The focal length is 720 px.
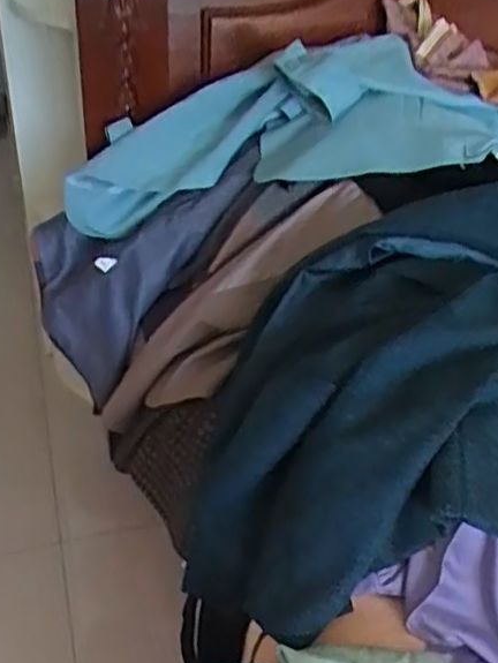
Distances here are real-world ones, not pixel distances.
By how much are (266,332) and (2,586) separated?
954mm

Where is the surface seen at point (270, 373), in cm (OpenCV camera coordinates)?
(2.4, 4.6, 79.2)

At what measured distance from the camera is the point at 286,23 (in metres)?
1.123

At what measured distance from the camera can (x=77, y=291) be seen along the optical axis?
1.101 meters

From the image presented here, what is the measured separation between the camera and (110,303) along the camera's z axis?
1100 millimetres

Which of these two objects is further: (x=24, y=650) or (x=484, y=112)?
(x=24, y=650)

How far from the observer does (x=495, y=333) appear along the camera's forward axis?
0.653m

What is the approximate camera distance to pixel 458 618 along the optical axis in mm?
605

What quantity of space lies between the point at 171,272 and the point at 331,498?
53.9 centimetres

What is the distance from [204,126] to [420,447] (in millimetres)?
650

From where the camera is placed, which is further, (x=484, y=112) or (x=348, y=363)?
(x=484, y=112)

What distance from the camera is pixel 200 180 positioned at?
1.092 metres

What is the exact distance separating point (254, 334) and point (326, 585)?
0.320 metres

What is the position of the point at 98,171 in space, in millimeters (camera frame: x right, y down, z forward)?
(-227, -242, 1128)

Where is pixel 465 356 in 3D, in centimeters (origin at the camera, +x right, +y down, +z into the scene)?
(19.7, 2.3, 64.3)

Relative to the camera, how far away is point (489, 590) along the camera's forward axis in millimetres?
603

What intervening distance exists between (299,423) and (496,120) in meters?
0.566

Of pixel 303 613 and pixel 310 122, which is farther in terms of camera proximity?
pixel 310 122

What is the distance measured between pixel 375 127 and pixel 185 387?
421 mm

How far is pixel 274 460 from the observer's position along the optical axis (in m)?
0.699

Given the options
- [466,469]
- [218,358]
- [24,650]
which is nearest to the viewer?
[466,469]

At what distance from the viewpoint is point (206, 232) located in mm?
1058

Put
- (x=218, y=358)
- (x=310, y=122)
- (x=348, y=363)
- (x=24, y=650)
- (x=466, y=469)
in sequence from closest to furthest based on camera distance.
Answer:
1. (x=466, y=469)
2. (x=348, y=363)
3. (x=218, y=358)
4. (x=310, y=122)
5. (x=24, y=650)
